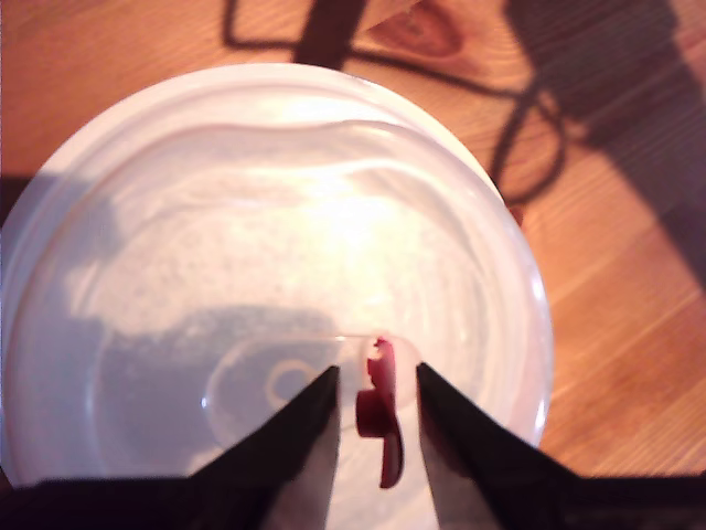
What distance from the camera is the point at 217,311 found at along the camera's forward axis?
0.186m

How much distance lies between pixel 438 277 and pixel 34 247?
14.4 centimetres

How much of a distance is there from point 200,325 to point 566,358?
172 millimetres

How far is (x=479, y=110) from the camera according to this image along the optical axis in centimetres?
21.6

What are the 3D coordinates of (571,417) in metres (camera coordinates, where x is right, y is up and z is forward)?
(0.103, -0.072, 0.251)

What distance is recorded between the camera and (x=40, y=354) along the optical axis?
0.166 m

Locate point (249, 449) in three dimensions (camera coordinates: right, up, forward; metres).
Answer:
(-0.020, -0.031, 0.089)

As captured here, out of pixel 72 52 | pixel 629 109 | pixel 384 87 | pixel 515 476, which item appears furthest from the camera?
pixel 629 109

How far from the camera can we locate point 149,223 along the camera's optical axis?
0.567 feet

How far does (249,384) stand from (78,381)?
0.190ft

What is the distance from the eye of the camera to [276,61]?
189 millimetres

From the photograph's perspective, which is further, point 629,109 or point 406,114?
point 629,109

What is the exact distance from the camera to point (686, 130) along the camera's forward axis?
0.250 m

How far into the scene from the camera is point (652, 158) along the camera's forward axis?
246 millimetres

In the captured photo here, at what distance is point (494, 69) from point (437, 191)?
0.208 ft

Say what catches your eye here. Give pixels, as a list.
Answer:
- red tab handle (381, 415)

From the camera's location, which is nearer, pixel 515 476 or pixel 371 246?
pixel 515 476

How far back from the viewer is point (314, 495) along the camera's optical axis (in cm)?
10.2
